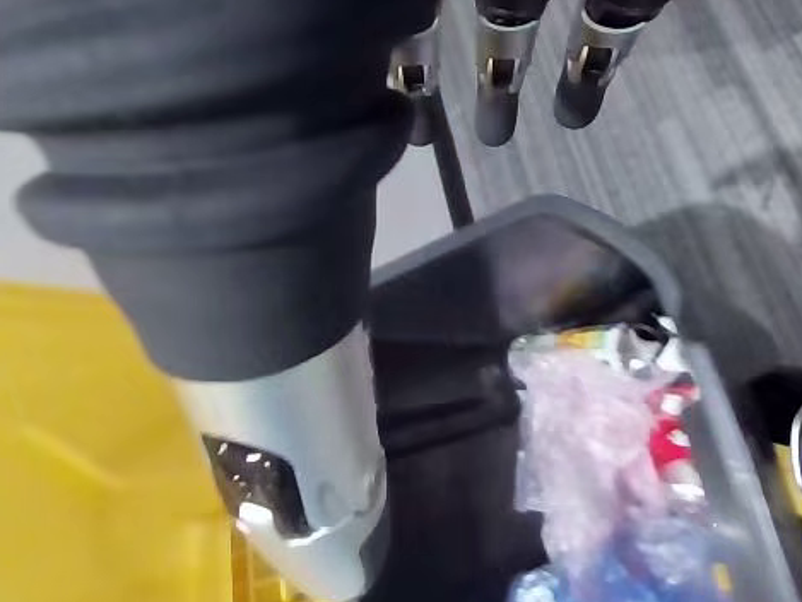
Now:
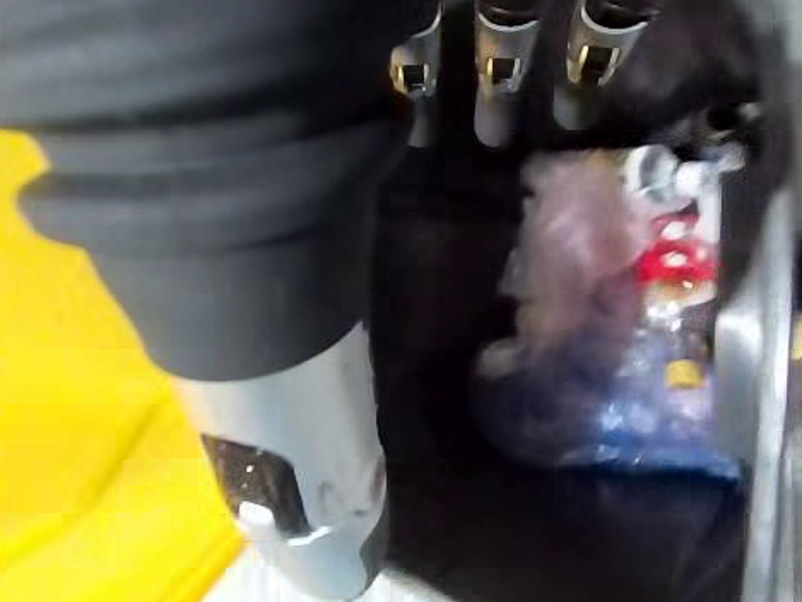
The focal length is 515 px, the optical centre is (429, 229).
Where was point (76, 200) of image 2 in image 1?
on the gripper
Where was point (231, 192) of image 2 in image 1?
on the gripper
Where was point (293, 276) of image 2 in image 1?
on the gripper
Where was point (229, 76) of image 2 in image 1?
on the gripper
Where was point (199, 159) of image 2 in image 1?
on the gripper
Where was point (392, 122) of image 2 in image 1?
on the gripper
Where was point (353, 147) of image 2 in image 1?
on the gripper
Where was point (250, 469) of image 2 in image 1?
on the gripper
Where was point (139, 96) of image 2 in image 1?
on the gripper
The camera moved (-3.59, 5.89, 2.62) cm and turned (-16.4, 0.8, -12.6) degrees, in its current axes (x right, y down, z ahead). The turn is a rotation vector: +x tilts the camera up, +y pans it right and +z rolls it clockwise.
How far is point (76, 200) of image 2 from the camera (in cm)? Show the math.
Same point in image 1: it moves with the camera, so can't triangulate
Depth ≈ 5.1 cm
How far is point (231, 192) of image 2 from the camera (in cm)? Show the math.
Same point in image 1: it moves with the camera, so can't triangulate
Depth ≈ 5.0 cm
